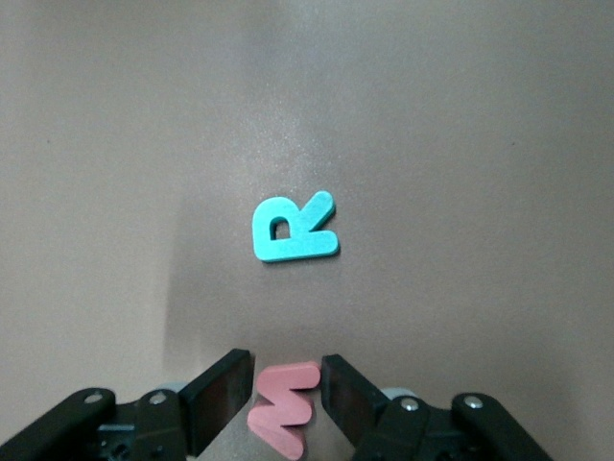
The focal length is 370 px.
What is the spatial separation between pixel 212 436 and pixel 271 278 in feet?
0.239

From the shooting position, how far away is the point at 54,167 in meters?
0.171

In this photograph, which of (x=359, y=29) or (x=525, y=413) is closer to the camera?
(x=525, y=413)

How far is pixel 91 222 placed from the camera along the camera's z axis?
16.6 cm

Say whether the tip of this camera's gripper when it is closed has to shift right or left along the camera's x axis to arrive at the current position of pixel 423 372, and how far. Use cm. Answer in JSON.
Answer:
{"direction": "right", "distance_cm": 5.5}

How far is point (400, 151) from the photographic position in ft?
0.514

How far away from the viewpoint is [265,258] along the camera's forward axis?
14.9 cm

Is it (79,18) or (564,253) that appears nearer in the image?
(564,253)

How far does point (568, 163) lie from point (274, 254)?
0.124 m

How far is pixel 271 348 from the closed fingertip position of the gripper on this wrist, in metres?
0.021

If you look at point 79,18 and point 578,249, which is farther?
point 79,18

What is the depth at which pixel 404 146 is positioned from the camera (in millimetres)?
157

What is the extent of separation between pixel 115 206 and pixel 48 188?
0.035 m

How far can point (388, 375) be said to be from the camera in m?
0.147

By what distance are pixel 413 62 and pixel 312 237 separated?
89 millimetres

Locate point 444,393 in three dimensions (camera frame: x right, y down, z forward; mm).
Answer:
(52, 62, 144)

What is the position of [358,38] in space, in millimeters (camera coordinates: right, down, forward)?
(21, -87, 164)

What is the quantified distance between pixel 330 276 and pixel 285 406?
0.054 metres

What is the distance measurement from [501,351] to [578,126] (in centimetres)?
9.7

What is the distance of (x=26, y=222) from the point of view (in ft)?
0.555

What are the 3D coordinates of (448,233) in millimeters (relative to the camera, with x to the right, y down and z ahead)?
(56, 0, 151)

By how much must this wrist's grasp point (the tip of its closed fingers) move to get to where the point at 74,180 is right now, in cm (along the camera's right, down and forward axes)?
(-9.8, -8.7, 0.5)

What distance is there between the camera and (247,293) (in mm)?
156

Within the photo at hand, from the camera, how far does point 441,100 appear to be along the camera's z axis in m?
0.157
